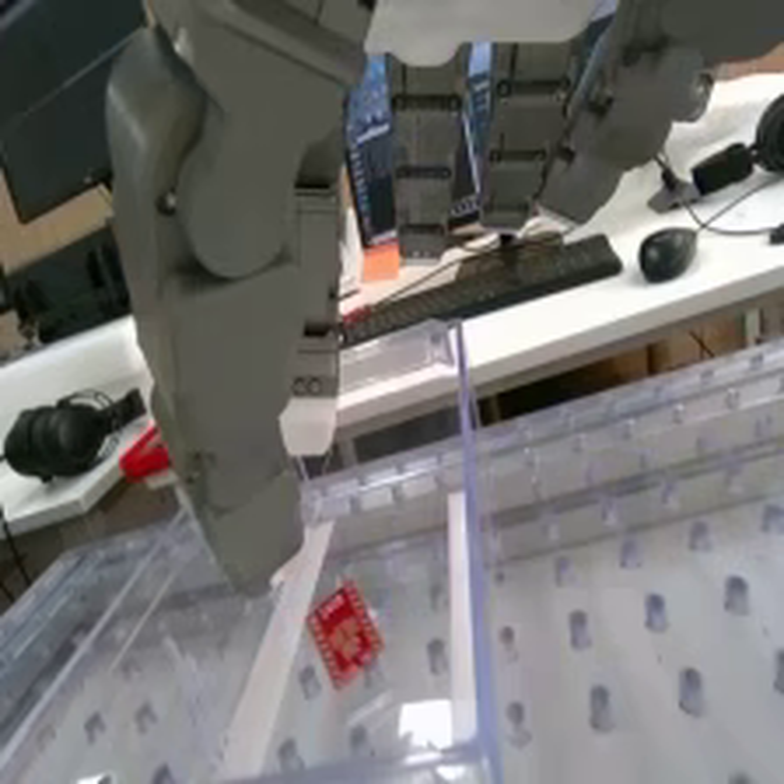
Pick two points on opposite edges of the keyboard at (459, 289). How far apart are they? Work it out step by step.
Actual size ≈ 45.3 cm
Edges: (352, 319), (612, 248)
Size in pixels = √((612 − 352)² + (319 − 248)²) = 270 px
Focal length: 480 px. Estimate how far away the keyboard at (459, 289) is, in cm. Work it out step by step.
Distance = focal length × actual size / size in pixels = 480 × 45.3 / 270 = 80.5 cm
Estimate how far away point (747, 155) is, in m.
0.765
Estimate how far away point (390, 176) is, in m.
0.920
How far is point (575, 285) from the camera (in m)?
0.679
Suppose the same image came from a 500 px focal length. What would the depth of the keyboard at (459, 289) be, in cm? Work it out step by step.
Distance = focal length × actual size / size in pixels = 500 × 45.3 / 270 = 83.9 cm
